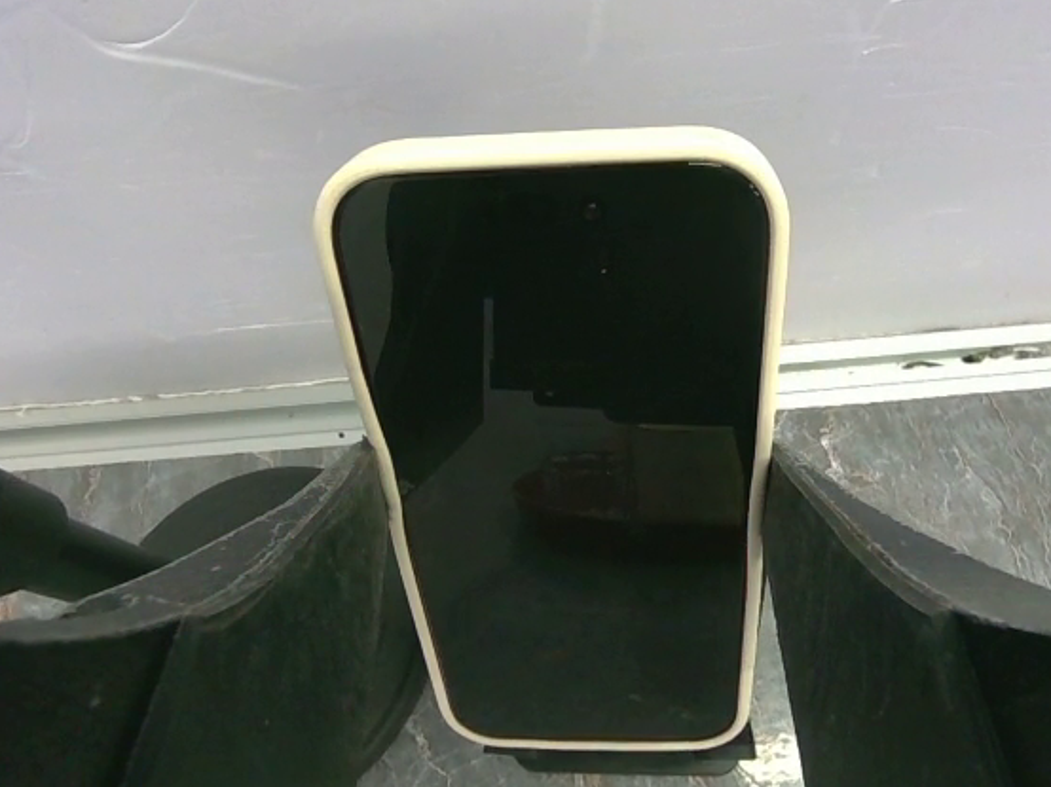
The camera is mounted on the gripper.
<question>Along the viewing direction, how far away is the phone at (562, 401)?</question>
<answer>13.3cm</answer>
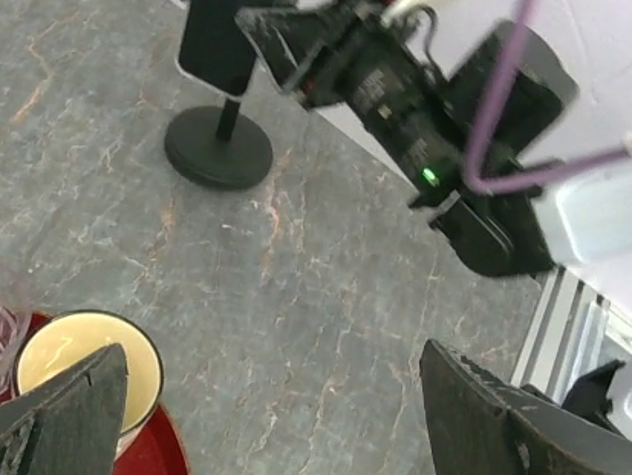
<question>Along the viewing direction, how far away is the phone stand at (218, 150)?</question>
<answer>60.4cm</answer>
